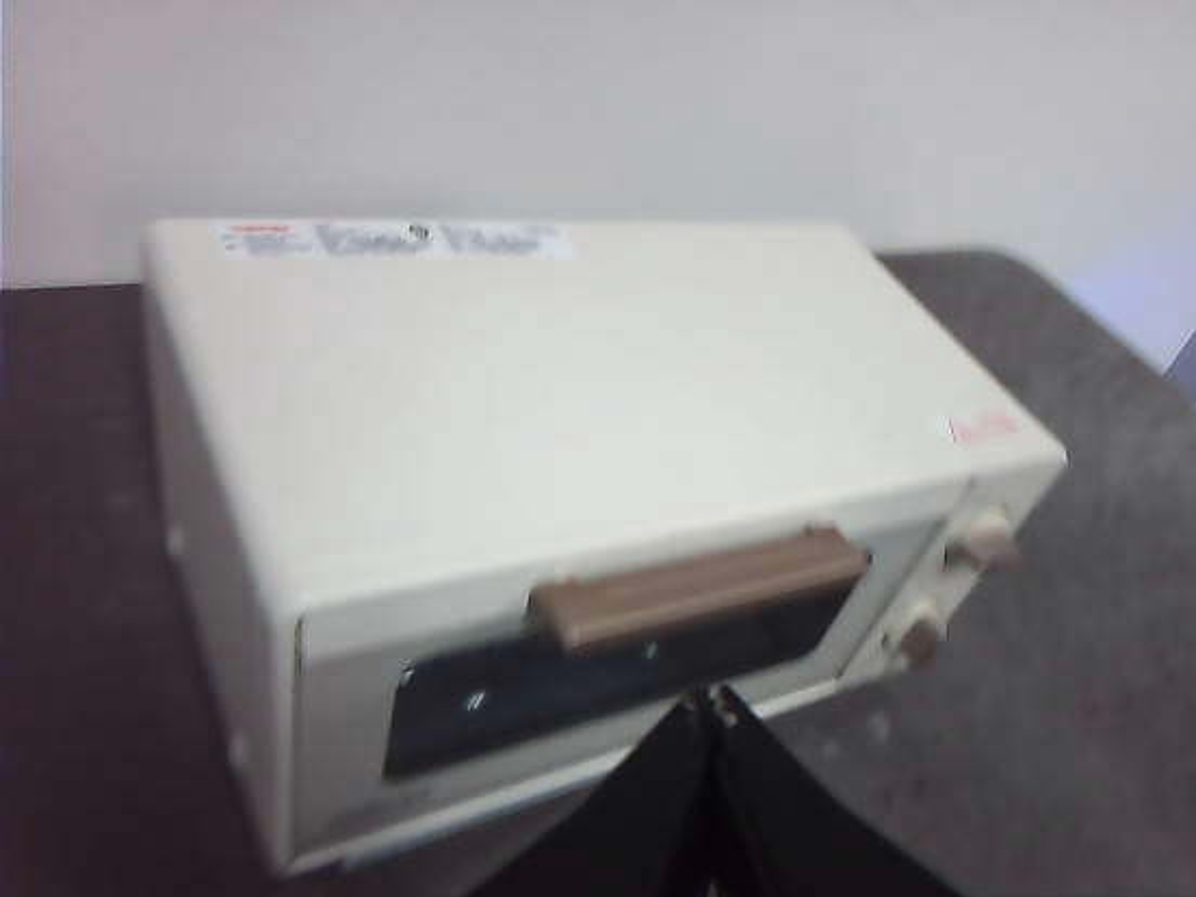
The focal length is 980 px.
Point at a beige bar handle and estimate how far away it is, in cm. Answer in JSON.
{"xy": [700, 588], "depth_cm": 35.8}
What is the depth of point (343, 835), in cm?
41.2
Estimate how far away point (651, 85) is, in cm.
78.7
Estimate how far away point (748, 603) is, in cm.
37.1
